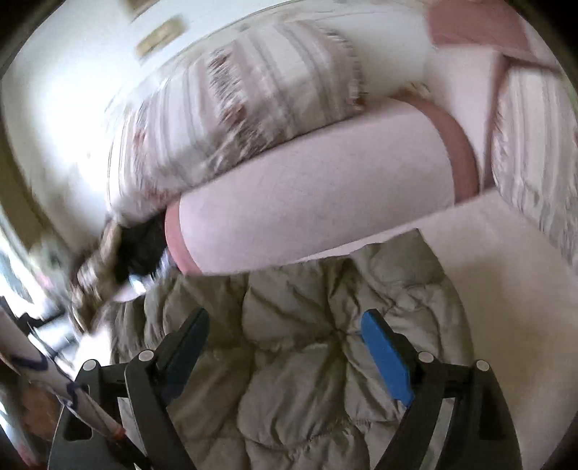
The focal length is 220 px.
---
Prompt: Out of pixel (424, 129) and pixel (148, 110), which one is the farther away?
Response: pixel (148, 110)

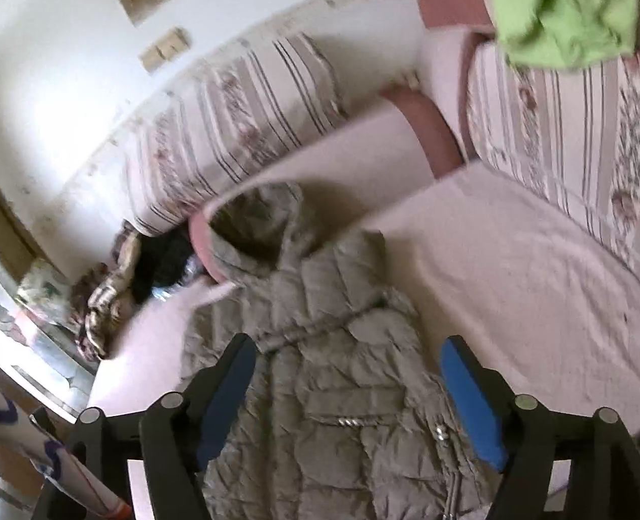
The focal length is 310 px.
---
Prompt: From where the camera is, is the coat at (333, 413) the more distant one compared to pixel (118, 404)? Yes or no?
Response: no

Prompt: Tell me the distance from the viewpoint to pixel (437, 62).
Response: 72.9 cm

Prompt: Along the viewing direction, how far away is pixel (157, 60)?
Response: 78.8 cm

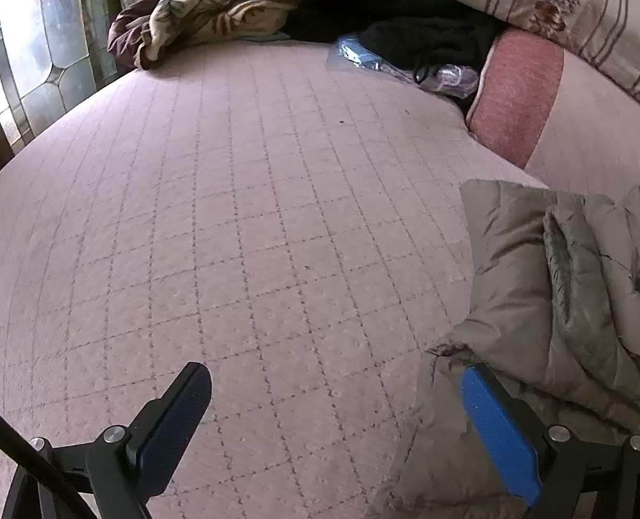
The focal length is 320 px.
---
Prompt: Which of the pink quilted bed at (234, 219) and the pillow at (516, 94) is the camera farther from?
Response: the pillow

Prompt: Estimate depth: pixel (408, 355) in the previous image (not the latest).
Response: 41.3 cm

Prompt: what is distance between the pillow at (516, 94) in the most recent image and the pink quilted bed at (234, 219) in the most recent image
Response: 43.9 cm

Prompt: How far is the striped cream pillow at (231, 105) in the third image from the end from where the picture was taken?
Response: 37.4 cm

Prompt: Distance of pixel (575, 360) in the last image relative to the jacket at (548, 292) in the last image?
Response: 5.2 cm

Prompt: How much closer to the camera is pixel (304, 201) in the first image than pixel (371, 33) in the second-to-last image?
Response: 36.2 cm

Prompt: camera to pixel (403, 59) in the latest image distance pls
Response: 43.4 cm

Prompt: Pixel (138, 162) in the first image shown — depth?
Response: 45.7 cm

